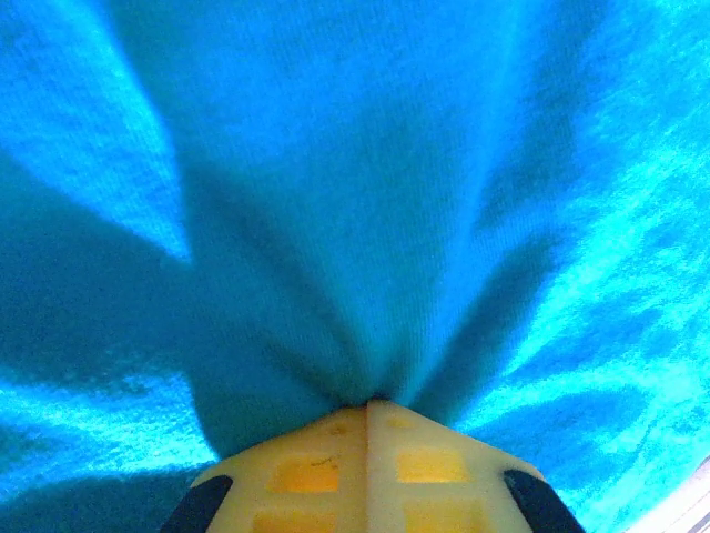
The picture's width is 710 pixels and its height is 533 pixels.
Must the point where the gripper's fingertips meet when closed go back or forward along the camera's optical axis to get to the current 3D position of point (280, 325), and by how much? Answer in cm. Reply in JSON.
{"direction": "back", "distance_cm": 1.8}

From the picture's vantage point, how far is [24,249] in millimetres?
58

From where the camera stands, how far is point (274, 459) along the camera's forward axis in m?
0.070

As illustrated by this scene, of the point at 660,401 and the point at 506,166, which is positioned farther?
the point at 660,401

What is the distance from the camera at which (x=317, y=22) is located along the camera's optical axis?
0.178 ft

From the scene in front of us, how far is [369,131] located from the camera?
0.211 feet

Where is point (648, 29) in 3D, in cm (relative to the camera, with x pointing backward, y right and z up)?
(-7.0, 4.7, 3.9)

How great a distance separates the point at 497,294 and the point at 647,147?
0.133 ft

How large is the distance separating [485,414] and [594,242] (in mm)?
47

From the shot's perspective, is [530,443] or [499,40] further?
[530,443]

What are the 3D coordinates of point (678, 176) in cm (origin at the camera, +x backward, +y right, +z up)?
(-9.0, 6.7, 1.9)

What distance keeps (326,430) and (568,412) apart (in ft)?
0.245

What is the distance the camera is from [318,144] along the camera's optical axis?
6.3 cm

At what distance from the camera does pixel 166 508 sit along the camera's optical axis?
82mm

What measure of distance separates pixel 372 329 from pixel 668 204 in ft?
0.232

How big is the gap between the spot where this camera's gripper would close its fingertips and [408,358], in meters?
0.019

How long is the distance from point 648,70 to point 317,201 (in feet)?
0.204

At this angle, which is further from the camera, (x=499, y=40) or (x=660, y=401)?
(x=660, y=401)

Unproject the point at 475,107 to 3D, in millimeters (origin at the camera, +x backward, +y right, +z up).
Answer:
(-67, 18, 25)

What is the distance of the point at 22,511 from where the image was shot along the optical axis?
0.071m

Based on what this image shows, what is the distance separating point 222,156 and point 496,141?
4.5cm

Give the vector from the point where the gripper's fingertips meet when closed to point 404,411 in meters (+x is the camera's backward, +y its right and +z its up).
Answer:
(0.009, 0.007, 0.006)

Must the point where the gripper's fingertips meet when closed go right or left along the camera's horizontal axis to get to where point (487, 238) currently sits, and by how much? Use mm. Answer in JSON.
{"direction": "right", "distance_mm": 23}

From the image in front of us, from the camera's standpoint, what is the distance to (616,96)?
0.247 ft

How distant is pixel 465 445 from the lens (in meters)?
0.071
